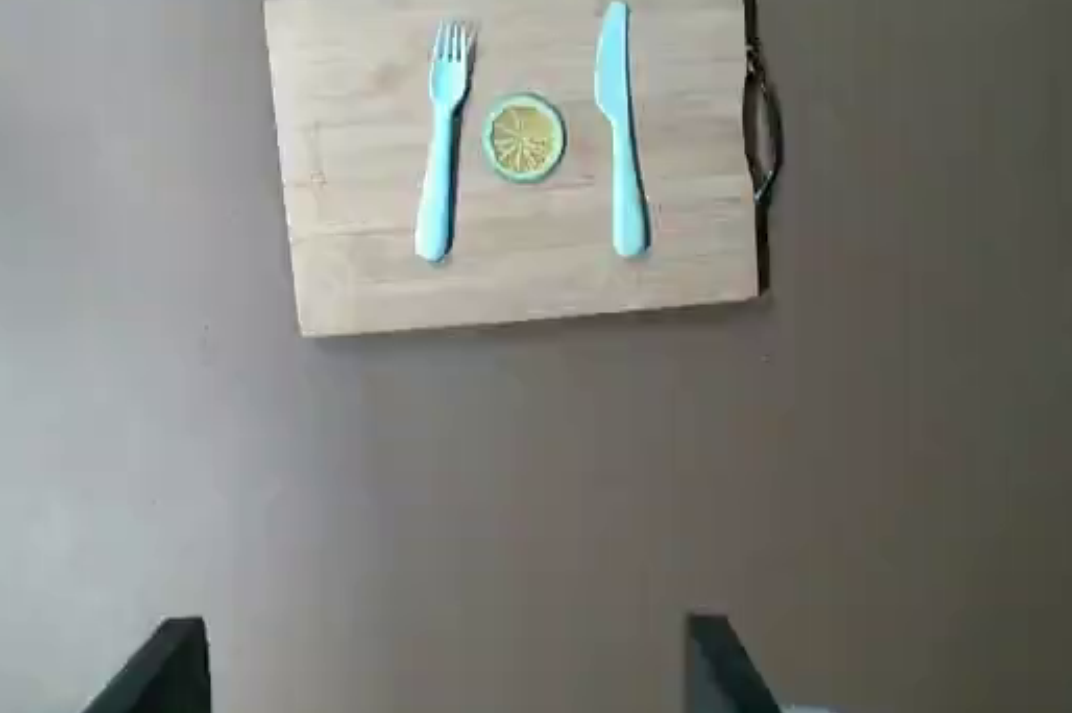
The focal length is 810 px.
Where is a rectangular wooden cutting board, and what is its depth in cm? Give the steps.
Location: (532, 255)
Opposite edges: (280, 166), (741, 126)
Span in pixels = √((741 - 280)² + (166 - 126)²) = 463 px
True span ≈ 33.0 cm
Distance = focal length · true span / span in pixels = 810 · 33.0 / 463 = 57.7 cm
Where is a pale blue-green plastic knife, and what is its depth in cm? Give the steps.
Location: (612, 46)
Opposite edges: (607, 7), (629, 256)
Span in pixels = √((629 - 607)² + (256 - 7)²) = 250 px
True span ≈ 17.5 cm
Distance = focal length · true span / span in pixels = 810 · 17.5 / 250 = 56.7 cm
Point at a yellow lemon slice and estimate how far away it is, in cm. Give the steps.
Location: (524, 128)
Opposite edges: (504, 176), (543, 100)
Span in pixels = √((543 - 504)² + (176 - 100)²) = 85 px
True span ≈ 6.0 cm
Distance = focal length · true span / span in pixels = 810 · 6.0 / 85 = 57.2 cm
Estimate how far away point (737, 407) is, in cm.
60.1
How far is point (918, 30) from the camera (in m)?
0.568
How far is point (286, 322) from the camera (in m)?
0.602
